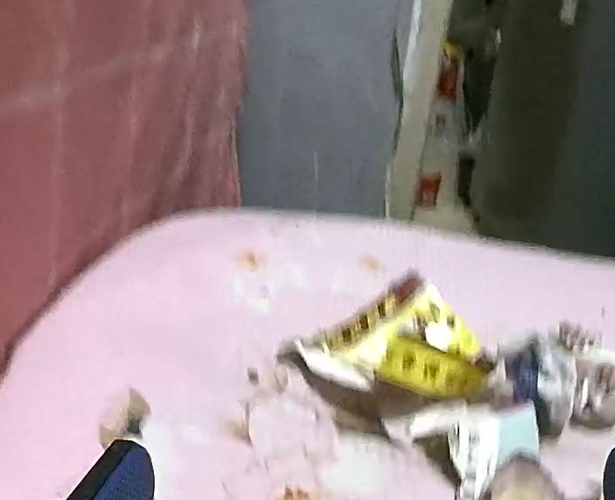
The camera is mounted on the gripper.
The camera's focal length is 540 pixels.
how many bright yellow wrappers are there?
just one

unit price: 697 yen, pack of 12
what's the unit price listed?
the unit price is 697 yen.

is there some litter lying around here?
yes, there is

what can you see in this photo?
there's a pink surface with crumpled wrappers and scraps on it, a reddish wall or cloth on the left, a grey panel behind, and dark gripper tips at the bottom edge.

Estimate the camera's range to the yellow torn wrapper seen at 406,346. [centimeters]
~19.1 centimetres.

